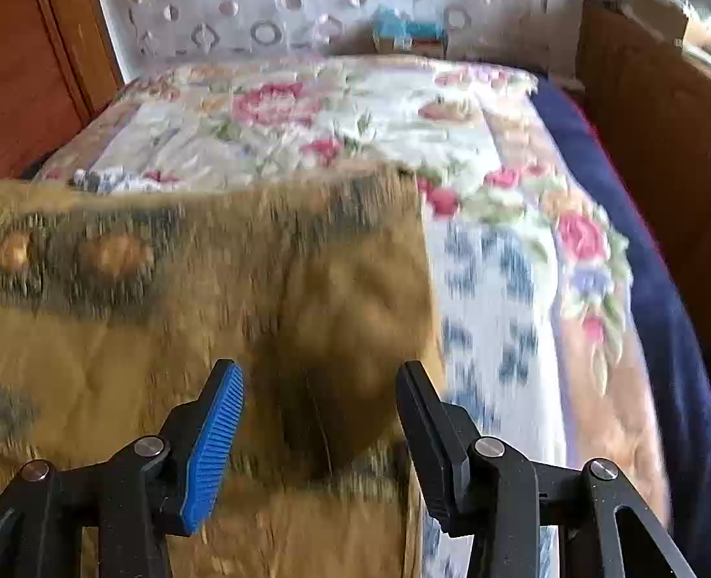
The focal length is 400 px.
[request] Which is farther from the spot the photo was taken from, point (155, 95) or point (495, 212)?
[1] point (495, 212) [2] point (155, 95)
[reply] [2]
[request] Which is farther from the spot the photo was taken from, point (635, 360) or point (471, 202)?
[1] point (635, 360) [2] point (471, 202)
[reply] [2]
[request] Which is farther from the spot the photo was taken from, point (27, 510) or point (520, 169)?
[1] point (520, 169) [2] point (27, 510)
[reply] [1]
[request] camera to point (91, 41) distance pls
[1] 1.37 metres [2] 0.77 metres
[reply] [1]
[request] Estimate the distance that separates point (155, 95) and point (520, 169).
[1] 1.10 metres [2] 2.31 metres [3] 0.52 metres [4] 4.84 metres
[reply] [1]
